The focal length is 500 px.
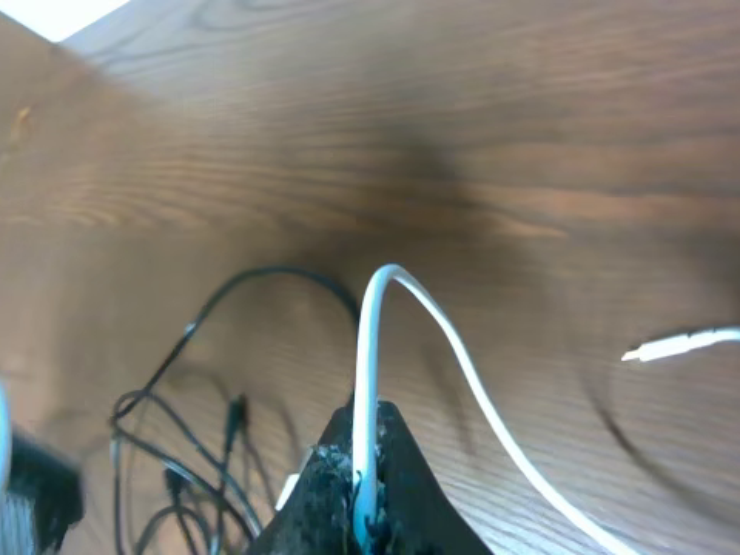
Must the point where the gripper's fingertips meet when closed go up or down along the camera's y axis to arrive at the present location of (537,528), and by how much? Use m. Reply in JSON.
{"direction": "down", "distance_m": 0.070}

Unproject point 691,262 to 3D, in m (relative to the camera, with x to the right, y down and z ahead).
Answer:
(0.130, -0.006, 0.206)

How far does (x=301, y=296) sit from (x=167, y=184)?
239 millimetres

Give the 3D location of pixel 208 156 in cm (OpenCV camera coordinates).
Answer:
(-14.6, -11.0, 44.7)

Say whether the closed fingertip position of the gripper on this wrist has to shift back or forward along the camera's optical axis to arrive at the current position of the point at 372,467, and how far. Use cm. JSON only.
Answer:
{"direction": "back", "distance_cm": 1.8}

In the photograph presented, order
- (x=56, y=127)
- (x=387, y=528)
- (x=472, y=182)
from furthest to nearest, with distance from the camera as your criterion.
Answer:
(x=56, y=127) > (x=472, y=182) > (x=387, y=528)

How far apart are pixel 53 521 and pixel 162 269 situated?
33.9 centimetres

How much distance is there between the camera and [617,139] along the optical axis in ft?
0.78

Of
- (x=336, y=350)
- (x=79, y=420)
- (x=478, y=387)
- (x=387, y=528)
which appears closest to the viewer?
(x=387, y=528)

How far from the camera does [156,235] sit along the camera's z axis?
463 millimetres

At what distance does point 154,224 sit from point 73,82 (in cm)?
44.7

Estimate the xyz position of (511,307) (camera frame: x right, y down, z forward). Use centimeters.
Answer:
(6.8, 1.4, 24.4)

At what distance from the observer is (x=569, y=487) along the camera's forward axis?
207 mm

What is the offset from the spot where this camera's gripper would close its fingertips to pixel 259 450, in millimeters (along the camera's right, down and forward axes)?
(-66, 74, 216)

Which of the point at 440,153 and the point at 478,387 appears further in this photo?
the point at 440,153

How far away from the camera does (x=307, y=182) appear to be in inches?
14.08

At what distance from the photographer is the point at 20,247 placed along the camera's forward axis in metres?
0.68

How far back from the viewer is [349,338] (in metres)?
0.30

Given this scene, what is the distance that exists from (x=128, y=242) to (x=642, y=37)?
0.45m

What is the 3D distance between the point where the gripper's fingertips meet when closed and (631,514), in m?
0.15

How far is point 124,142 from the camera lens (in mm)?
567

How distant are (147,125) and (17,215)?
1.127 feet

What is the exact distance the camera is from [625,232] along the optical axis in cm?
22.4

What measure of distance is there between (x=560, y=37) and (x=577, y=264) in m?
0.13

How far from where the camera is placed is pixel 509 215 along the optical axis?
0.26 m

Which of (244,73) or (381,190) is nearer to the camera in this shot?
(381,190)

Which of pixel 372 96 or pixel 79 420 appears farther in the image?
pixel 79 420
